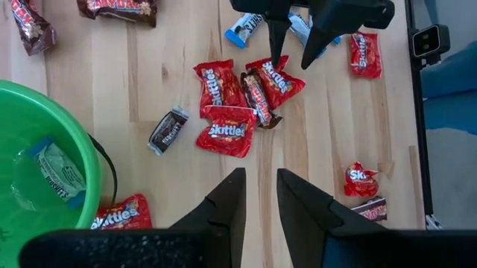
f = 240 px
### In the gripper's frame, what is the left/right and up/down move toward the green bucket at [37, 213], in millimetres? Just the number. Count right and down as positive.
[-247, +124]

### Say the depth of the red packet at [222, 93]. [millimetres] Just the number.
344

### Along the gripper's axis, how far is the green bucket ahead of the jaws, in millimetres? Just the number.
133

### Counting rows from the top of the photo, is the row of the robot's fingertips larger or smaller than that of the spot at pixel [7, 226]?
smaller

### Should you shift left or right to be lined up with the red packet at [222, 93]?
left

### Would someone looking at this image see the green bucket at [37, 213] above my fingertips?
no

